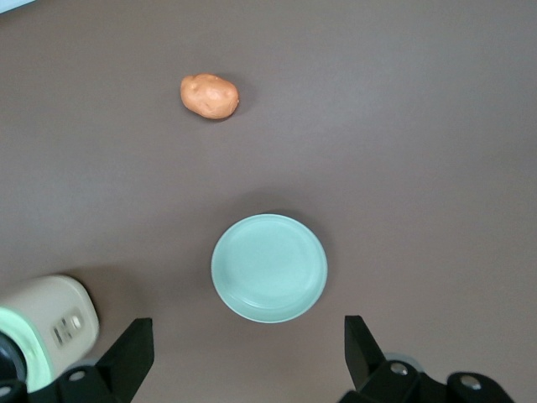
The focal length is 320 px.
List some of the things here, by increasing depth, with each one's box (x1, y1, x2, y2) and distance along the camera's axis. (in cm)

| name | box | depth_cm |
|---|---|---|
| light blue object | [0, 306, 54, 393] | 45.2 |
| brown potato | [180, 73, 239, 119] | 48.8 |
| light blue object | [211, 214, 327, 323] | 58.1 |

